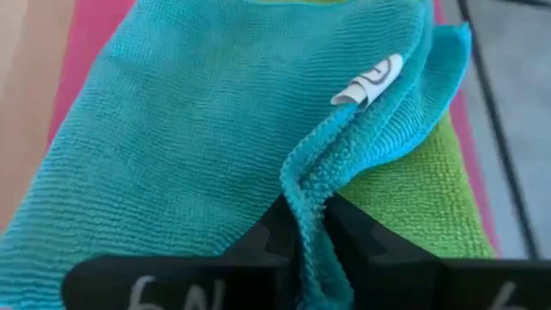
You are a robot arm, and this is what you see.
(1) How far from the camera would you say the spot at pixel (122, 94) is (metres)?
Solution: 0.127 metres
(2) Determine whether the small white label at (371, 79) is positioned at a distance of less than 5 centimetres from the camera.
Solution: nope
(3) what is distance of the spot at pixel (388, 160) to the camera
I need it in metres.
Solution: 0.113 metres
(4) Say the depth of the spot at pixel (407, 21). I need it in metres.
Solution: 0.116 metres
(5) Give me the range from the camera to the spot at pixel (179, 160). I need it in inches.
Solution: 4.7 inches
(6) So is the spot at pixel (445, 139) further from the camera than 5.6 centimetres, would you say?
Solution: yep
